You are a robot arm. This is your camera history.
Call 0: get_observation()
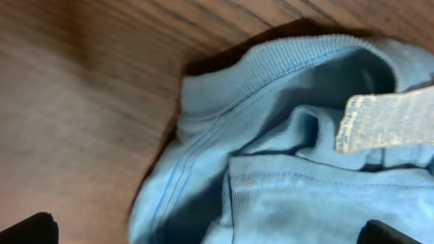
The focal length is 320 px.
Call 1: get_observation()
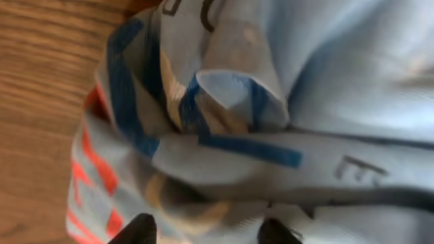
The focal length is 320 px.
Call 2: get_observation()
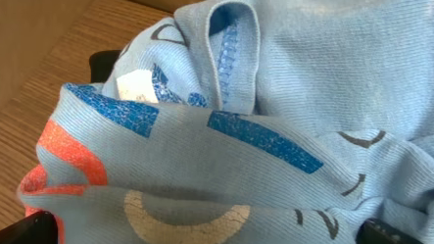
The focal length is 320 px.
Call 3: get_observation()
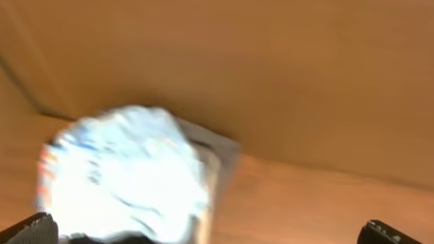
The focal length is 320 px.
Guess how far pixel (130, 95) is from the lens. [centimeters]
55.0 centimetres
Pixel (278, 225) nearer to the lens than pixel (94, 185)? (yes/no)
no
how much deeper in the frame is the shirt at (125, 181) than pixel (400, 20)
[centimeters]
10.7 centimetres
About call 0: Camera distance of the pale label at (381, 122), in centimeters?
12.3 centimetres
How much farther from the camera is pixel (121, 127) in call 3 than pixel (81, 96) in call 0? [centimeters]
37.4 centimetres
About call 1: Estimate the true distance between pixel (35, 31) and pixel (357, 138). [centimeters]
12.5 centimetres
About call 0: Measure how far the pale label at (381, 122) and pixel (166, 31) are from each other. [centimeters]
8.8 centimetres
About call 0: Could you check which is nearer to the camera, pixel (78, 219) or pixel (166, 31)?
pixel (166, 31)
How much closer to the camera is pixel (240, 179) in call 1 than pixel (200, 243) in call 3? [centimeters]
40.4 centimetres
